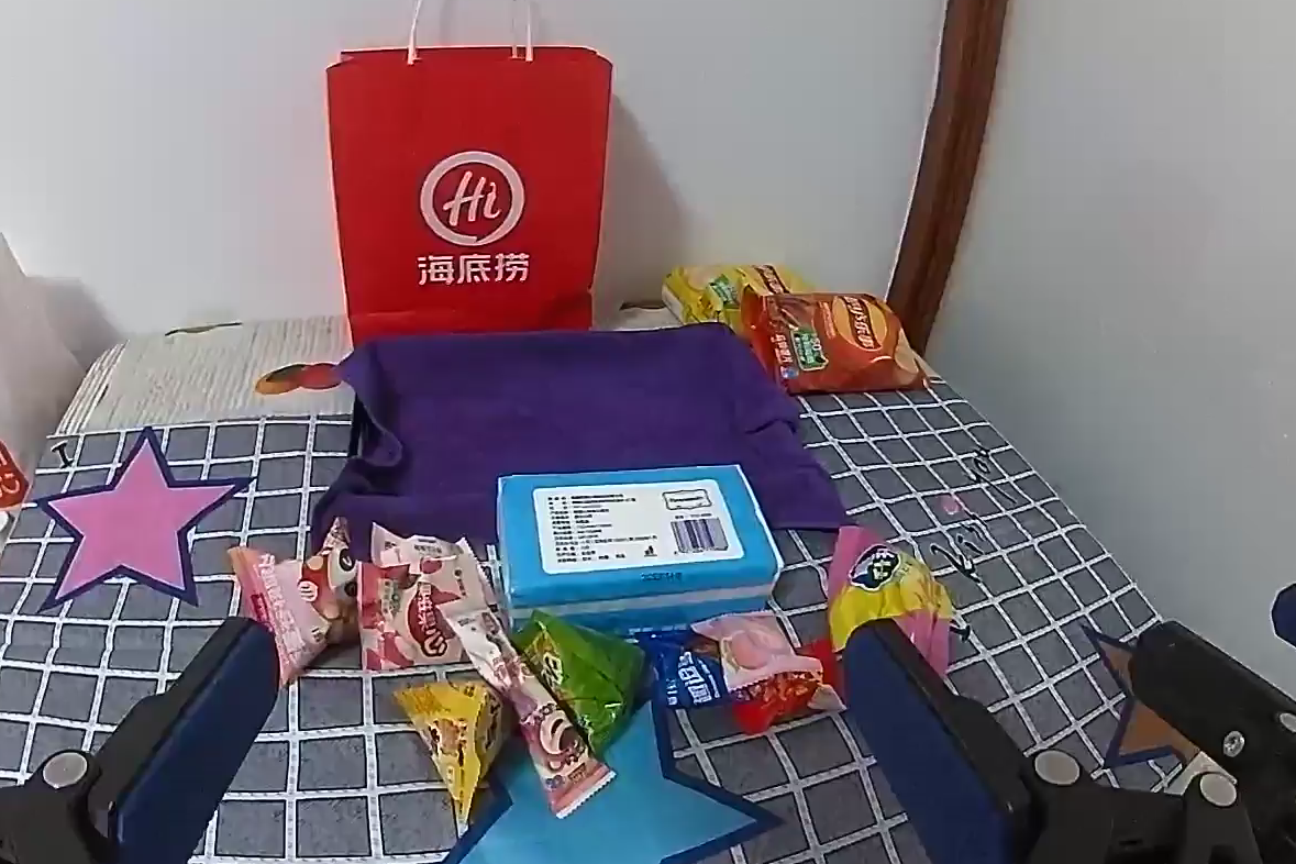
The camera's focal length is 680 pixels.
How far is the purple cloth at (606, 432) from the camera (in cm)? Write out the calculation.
True size ≈ 33.9 cm
Opposite edges: (350, 446), (795, 423)
Apparent size = √((795 − 350)² + (446 − 423)²) = 446 px
Depth = focal length × true size ÷ apparent size = 680 × 33.9 ÷ 446 = 51.7 cm
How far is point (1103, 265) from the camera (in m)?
0.525
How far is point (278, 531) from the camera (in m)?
0.431
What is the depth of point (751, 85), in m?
0.635
